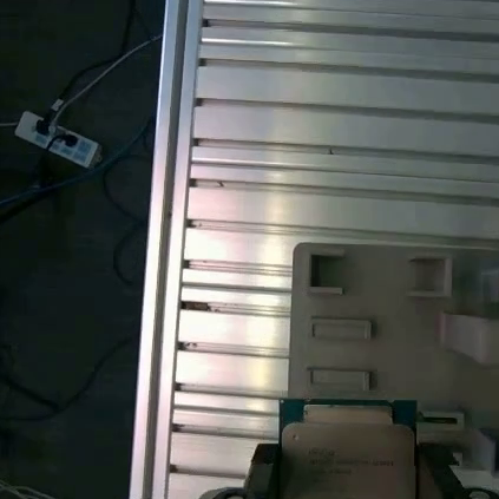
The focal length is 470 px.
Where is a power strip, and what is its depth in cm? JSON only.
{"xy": [83, 153], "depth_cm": 126.9}
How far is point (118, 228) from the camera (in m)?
1.28
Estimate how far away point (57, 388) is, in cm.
128.1
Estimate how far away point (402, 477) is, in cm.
14.5
